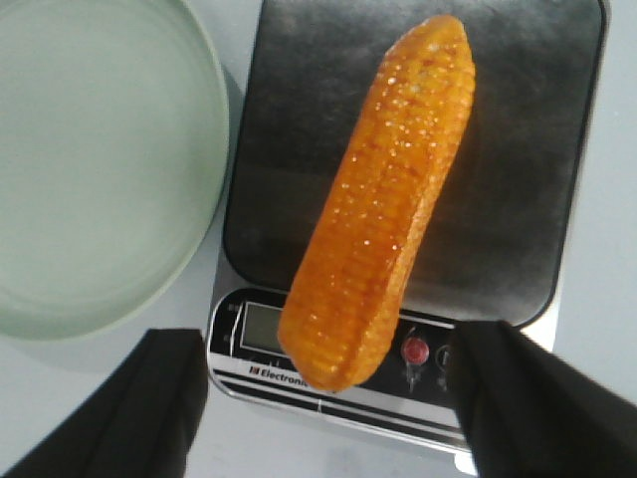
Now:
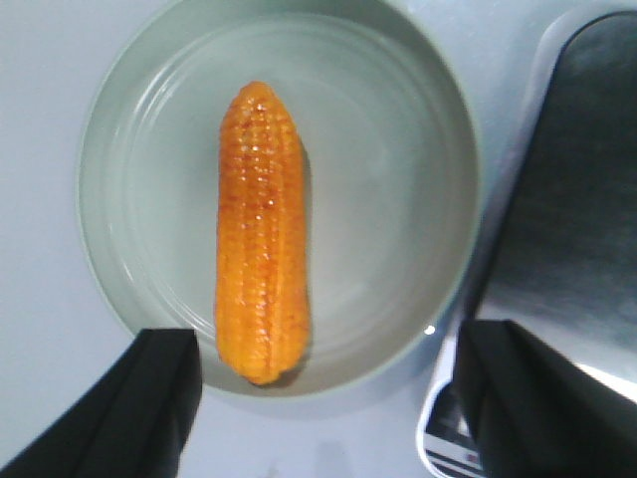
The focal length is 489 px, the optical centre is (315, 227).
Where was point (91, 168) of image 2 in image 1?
out of view
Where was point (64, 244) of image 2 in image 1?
out of view
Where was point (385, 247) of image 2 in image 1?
[171, 186]
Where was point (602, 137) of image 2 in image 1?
[303, 56]
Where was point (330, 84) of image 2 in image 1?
[113, 44]
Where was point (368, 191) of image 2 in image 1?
[153, 137]
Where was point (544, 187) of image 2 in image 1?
[264, 104]
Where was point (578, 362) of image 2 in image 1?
hidden
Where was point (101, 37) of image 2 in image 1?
out of view
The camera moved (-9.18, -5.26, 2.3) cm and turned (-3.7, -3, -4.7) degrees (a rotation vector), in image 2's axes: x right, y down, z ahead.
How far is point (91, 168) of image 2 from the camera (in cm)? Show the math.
Same point in image 1: out of view, so can't triangulate
Depth by eye: about 25.3 cm
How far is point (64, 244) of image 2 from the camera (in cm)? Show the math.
Same point in image 1: out of view, so can't triangulate
Depth by eye: about 29.0 cm
